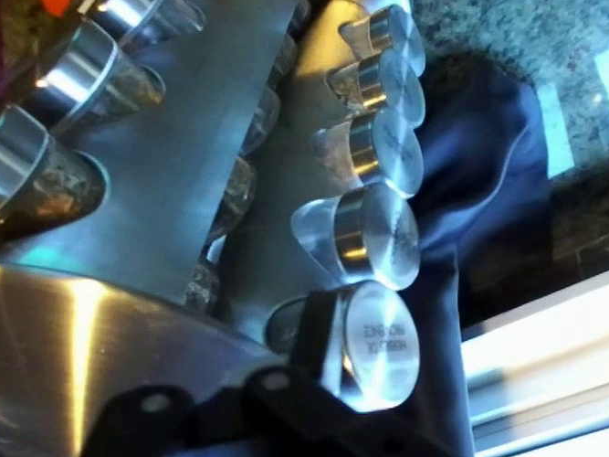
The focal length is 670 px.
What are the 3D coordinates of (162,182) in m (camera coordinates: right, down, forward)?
(-0.046, -0.015, 0.230)

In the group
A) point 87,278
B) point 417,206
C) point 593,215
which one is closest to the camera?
point 87,278

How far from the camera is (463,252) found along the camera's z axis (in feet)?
1.837

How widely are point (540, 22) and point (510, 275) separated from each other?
0.760 ft

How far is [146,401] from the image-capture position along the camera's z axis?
110mm

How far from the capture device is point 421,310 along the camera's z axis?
48.1 cm

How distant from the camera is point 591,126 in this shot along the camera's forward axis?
0.495 m

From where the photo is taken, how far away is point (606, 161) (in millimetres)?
515

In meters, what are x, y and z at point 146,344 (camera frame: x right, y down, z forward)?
(-0.041, 0.031, 0.183)

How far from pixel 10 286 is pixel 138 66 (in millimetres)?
107

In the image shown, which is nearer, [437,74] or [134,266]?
[134,266]

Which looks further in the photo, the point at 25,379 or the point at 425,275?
the point at 425,275

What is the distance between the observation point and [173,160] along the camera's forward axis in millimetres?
239

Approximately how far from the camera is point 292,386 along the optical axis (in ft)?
0.378

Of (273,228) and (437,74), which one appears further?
(437,74)

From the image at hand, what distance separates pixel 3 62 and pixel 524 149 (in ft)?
1.313

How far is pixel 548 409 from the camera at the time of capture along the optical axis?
559mm

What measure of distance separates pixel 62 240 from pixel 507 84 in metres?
0.351

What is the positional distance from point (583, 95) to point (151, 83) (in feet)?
1.148

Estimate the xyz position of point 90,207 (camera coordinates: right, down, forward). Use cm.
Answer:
(-6.2, -0.6, 20.8)

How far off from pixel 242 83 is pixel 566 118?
305 mm

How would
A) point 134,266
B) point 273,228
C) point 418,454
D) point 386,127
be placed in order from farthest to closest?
point 386,127, point 273,228, point 134,266, point 418,454

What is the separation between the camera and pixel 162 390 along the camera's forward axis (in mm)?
114
